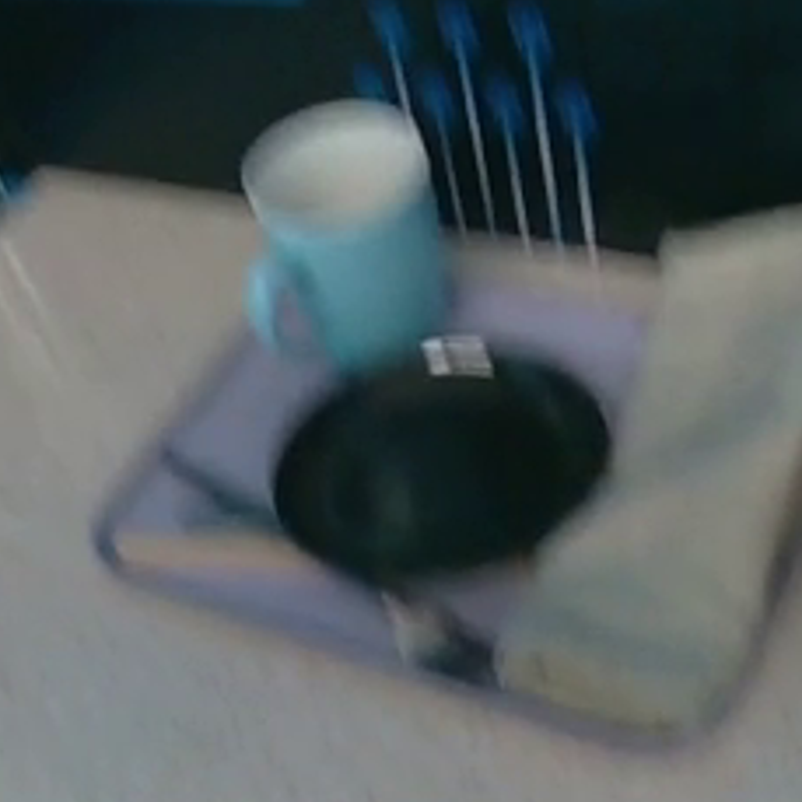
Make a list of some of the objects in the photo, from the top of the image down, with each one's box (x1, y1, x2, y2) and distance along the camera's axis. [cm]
light blue mug: [242, 102, 452, 371]; 61.3 cm
purple tray: [95, 280, 686, 746]; 67.3 cm
black plate: [273, 350, 609, 588]; 61.8 cm

